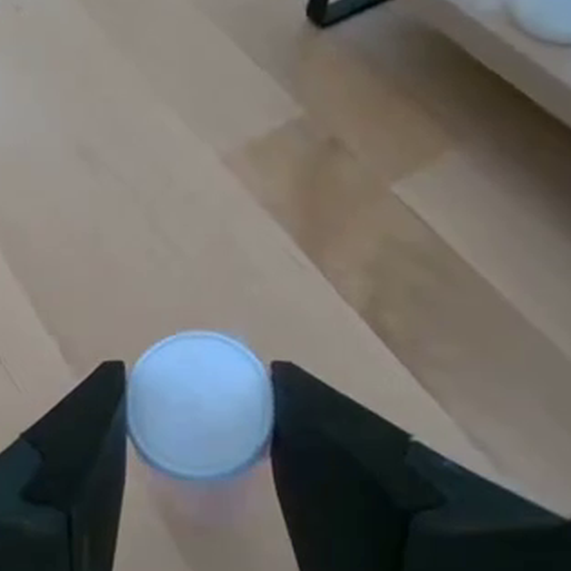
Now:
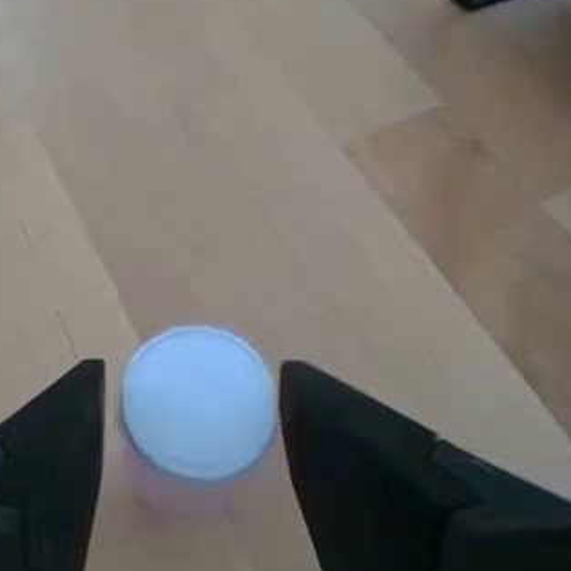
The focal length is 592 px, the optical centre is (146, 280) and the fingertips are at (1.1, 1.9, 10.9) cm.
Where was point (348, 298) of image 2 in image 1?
[234, 290]
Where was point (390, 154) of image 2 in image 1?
[263, 160]
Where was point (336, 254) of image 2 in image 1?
[221, 254]
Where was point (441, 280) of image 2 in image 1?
[310, 265]
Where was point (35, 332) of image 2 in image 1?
out of view
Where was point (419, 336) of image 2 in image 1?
[293, 314]
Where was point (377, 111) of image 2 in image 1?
[249, 123]
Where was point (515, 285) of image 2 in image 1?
[372, 260]
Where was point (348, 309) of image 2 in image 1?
[234, 299]
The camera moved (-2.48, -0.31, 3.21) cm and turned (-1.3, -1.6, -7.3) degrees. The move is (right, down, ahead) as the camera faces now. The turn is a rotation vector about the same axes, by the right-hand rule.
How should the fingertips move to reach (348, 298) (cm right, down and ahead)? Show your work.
Match in image 1: (234, 290)
Lens distortion: small
With the camera's turn undone = (234, 290) rotated by (1.3, 1.6, 7.3) degrees = (250, 289)
Disparity in x = 250 - 348 = -98 px
Pixels from centre = 250 - 146 = 104 px
Depth = (focal length * move right - pixels from centre * move ahead) / disparity = (592 * (-2.48) - 104 * 3.21) / (-98) = (-1468.16 - 333.84) / (-98) = -1802 / (-98) = 18.4 cm
Right of the camera = (x - centre x) * depth / focal length = (348 - 146) * 18.4 / 592 = 6.3 cm
Down from the camera = (y - centre y) * depth / focal length = (298 - 280) * 18.4 / 592 = 0.6 cm
Offset = (right, down, depth) - fingertips = (6.3, 0.6, 18.4) - (1.1, 1.9, 10.9) = (5.2, -1.3, 7.5) cm
Between the fingers? no
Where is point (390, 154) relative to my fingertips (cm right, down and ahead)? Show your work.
Match in image 1: (263, 160)
Lens distortion: small
With the camera's turn undone = (263, 160) rotated by (1.3, 1.6, 7.3) degrees = (296, 162)
Disparity in x = 296 - 390 = -94 px
Pixels from centre = 296 - 146 = 150 px
Depth = (focal length * move right - pixels from centre * move ahead) / disparity = (592 * (-2.48) - 150 * 3.21) / (-94) = (-1468.16 - 481.5) / (-94) = -1949.66 / (-94) = 20.7 cm
Right of the camera = (x - centre x) * depth / focal length = (390 - 146) * 20.7 / 592 = 8.5 cm
Down from the camera = (y - centre y) * depth / focal length = (154 - 280) * 20.7 / 592 = -4.4 cm
Offset = (right, down, depth) - fingertips = (8.5, -4.4, 20.7) - (1.1, 1.9, 10.9) = (7.4, -6.3, 9.8) cm
Between the fingers? no
